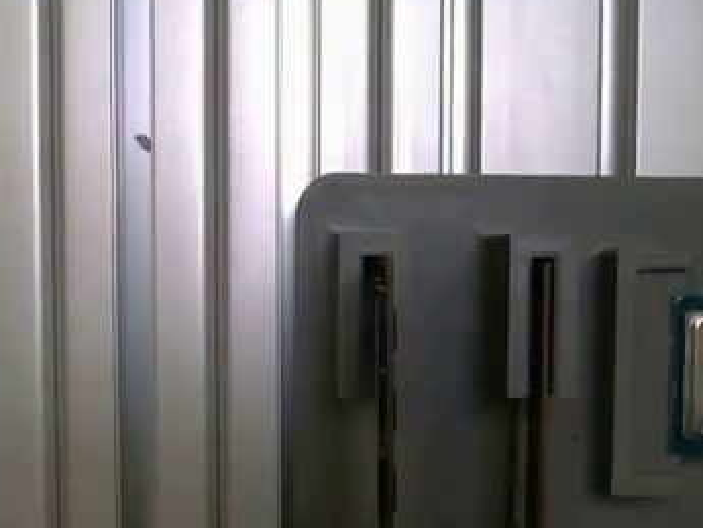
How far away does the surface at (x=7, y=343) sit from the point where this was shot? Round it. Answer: 19 centimetres
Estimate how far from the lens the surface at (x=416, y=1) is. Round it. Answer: 20 centimetres
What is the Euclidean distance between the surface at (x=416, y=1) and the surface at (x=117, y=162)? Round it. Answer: 8 centimetres
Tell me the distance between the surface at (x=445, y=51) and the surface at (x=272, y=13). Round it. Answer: 4 centimetres
